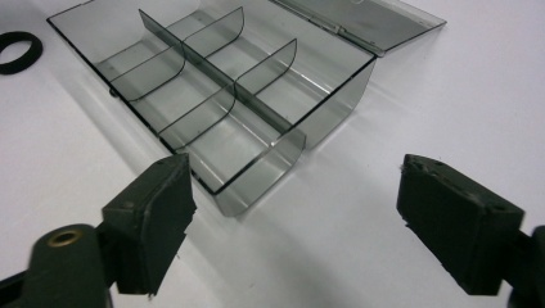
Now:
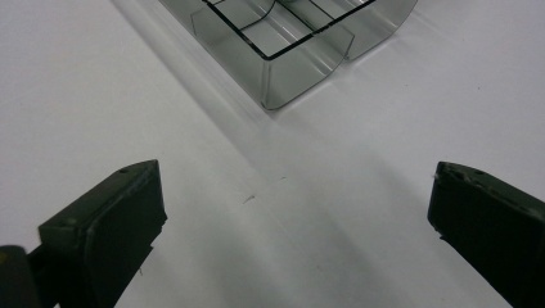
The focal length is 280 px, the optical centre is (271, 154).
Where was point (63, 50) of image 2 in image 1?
[46, 175]
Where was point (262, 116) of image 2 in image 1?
[229, 220]
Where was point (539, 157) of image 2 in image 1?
hidden
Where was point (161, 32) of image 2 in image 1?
[133, 143]
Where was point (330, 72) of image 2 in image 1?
[292, 164]
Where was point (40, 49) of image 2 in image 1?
[25, 177]
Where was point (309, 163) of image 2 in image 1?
[276, 266]
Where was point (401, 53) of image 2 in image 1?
[361, 130]
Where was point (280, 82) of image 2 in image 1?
[236, 198]
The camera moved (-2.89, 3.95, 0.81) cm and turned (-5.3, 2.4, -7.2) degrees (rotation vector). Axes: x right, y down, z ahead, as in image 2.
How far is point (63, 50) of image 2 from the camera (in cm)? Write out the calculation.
In image 1: (46, 175)
Lens distortion: small
Without the rotation = (46, 175) rotated by (5.3, -2.4, 7.2) degrees = (26, 119)
Shift in y = 119 - 50 = 69 px
Pixels from centre = 119 - 154 = -35 px
Depth = (focal length × move down - pixels from centre × move ahead) / shift = (280 × 3.95 - (-35) × 0.81) / 69 = (1106 - (-28.35)) / 69 = 1134.35 / 69 = 16.4 cm
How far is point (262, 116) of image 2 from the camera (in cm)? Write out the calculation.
In image 1: (229, 220)
Lens distortion: small
Without the rotation = (229, 220) rotated by (5.3, -2.4, 7.2) degrees = (211, 187)
Shift in y = 187 - 116 = 71 px
Pixels from centre = 187 - 154 = 33 px
Depth = (focal length × move down - pixels from centre × move ahead) / shift = (280 × 3.95 - 33 × 0.81) / 71 = (1106 - 26.73) / 71 = 1079.27 / 71 = 15.2 cm
